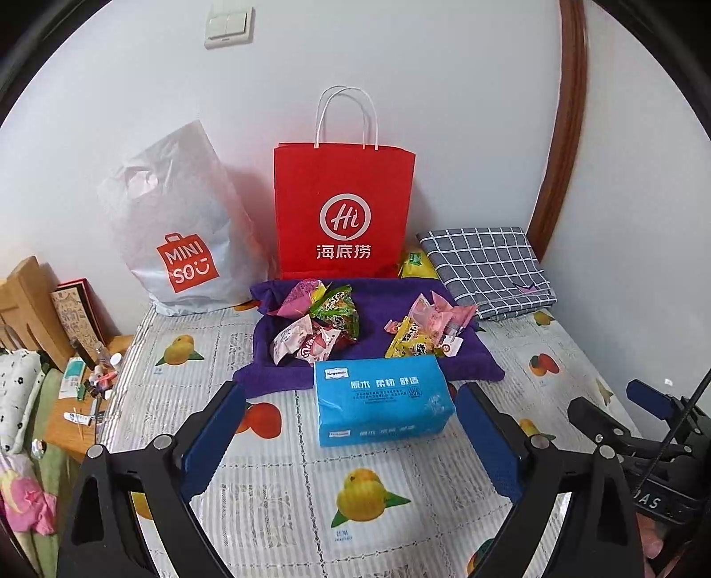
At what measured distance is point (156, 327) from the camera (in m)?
0.41

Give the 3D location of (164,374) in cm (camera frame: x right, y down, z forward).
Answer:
(-28.0, 9.9, 33.6)

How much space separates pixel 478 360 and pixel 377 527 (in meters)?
0.27

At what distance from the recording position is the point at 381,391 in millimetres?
289

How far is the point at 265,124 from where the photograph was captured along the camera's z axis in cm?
39.0

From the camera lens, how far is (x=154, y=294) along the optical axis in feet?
1.29

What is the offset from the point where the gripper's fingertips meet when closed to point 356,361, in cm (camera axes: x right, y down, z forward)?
(0.7, 2.8, 19.3)

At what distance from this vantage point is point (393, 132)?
446 millimetres

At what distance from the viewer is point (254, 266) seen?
0.45 m

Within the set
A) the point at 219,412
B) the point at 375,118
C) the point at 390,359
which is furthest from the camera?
the point at 375,118

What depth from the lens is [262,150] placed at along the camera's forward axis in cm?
42.2

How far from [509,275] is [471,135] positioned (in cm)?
33.5

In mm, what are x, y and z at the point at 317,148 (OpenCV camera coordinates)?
(-49, -237, 353)

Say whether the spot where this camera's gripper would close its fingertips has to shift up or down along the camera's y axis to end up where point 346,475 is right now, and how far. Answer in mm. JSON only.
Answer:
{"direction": "down", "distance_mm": 149}

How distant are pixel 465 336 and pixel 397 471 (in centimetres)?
24.2

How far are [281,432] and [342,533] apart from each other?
142 millimetres

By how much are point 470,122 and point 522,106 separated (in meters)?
0.17

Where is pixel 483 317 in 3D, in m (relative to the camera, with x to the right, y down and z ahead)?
(0.245, 0.015, 0.462)

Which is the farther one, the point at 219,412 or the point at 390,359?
the point at 390,359

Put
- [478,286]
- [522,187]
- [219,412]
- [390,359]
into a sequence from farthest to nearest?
1. [522,187]
2. [478,286]
3. [390,359]
4. [219,412]

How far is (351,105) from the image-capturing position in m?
0.40

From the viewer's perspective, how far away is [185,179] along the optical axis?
286 millimetres

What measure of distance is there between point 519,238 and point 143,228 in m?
0.82

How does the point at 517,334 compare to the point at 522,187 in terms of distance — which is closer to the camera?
the point at 517,334

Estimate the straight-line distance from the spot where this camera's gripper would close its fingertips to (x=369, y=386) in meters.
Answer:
0.17

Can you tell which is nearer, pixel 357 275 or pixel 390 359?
pixel 390 359

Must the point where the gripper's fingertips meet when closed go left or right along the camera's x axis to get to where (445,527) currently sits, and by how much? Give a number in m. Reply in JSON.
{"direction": "right", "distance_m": 0.102}
